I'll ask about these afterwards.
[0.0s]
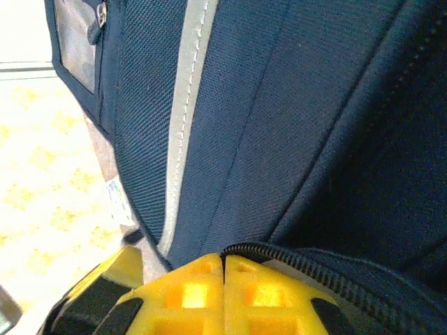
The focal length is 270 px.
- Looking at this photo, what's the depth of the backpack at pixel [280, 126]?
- Somewhere near 83 millimeters.
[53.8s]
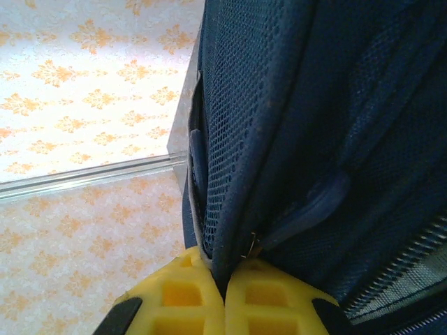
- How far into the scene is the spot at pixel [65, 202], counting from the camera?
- 699 millimeters from the camera.
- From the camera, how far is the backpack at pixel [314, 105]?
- Depth: 59 millimeters.
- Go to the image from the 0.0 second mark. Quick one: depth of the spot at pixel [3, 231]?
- Roughly 548 millimeters from the viewpoint.
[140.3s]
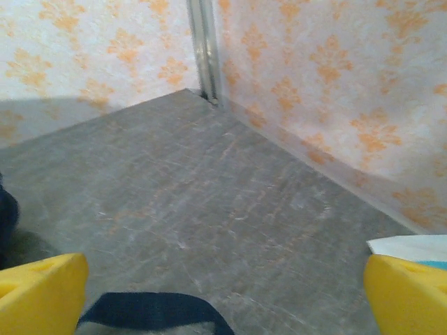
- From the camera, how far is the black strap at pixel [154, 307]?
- Estimated at 192 millimeters.
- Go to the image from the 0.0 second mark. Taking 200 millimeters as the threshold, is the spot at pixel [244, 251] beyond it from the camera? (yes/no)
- no
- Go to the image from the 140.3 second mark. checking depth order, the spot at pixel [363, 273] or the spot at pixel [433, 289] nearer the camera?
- It looks like the spot at pixel [433, 289] is nearer.
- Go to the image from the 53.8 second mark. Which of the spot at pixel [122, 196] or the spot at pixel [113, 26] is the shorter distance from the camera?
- Should be the spot at pixel [113, 26].
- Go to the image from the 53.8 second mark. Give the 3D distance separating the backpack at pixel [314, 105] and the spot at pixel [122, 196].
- Estimated: 765 millimeters.
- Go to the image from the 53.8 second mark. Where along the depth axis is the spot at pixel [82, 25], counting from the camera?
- Around 372 millimeters.
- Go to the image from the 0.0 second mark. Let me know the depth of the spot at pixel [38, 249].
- The camera is 575 millimeters from the spot at pixel [38, 249].
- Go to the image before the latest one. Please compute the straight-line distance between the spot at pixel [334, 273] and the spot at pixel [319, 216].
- Somewhere around 23 millimeters.
